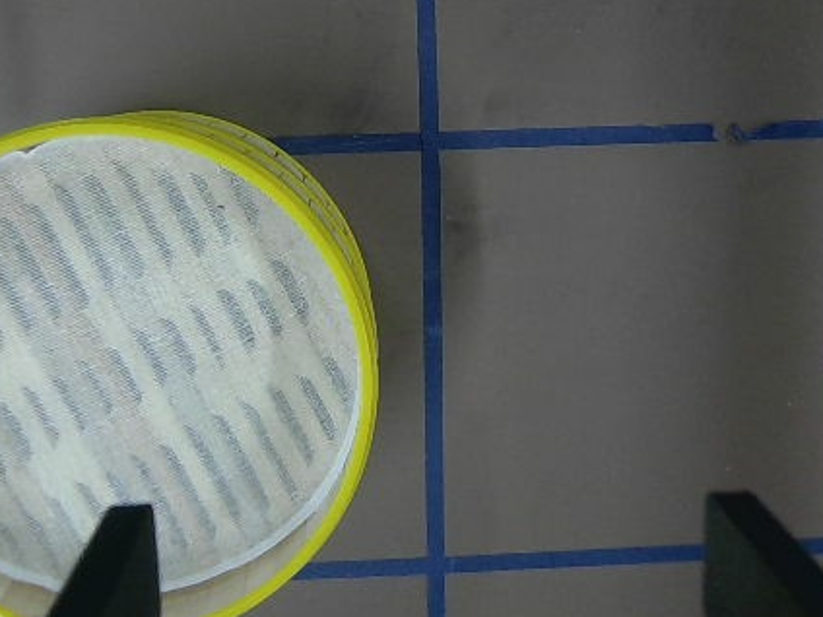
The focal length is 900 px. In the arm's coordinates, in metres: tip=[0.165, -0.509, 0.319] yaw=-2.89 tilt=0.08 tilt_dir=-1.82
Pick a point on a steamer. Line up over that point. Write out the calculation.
Steamer: pixel (113, 373)
Spot straight below the gripper: (368, 304)
Error right in the picture ≈ -0.115 m
Error up in the picture ≈ -0.034 m
Picture right, in the arm's axes = (cos(yaw), sin(yaw)) = (cos(-2.89), sin(-2.89)) = (-0.969, -0.249)
Picture up, in the arm's axes = (-sin(yaw), cos(yaw)) = (0.249, -0.969)
Move = error right × picture right + error up × picture up = -0.115 × (-0.969, -0.249) + (-0.034) × (0.249, -0.969) = (0.103, 0.062) m
Goal = tip + move = (0.165, -0.509) + (0.103, 0.062) = (0.268, -0.447) m
Distance to move = √(0.103² + 0.062²) = 0.120 m
Lined up before the move (within 0.02 m)? 0.120 ≥ 0.02, so no
